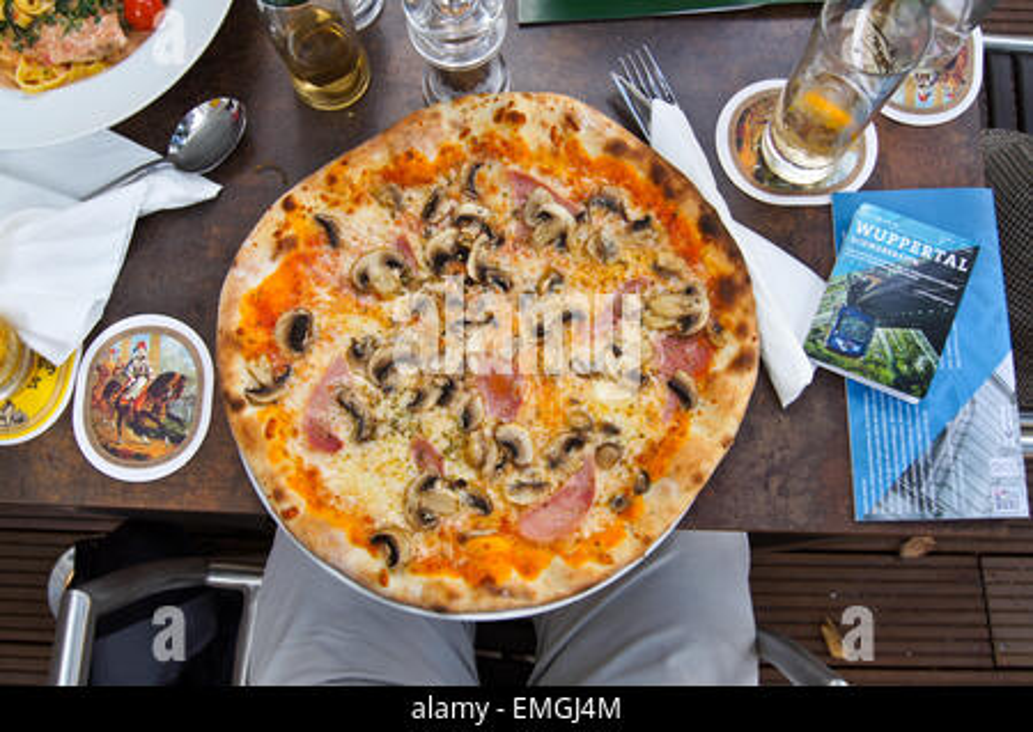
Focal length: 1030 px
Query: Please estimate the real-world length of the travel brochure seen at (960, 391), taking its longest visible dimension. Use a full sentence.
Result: From one end to the other, the travel brochure seen at (960, 391) is roughly 19.8 centimeters.
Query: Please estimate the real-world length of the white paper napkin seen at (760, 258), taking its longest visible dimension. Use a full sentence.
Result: From one end to the other, the white paper napkin seen at (760, 258) is roughly 19.5 centimeters.
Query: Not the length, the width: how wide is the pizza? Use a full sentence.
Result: The real width of the pizza is roughly 32.7 centimeters.
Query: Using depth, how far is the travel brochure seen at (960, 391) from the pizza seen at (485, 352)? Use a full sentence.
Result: The 3D distance between the travel brochure seen at (960, 391) and the pizza seen at (485, 352) comes to 29.1 centimeters.
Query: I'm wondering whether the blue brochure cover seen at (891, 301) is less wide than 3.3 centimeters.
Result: No.
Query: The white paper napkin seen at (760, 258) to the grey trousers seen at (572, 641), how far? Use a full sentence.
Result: The 3D distance between the white paper napkin seen at (760, 258) and the grey trousers seen at (572, 641) comes to 28.9 centimeters.
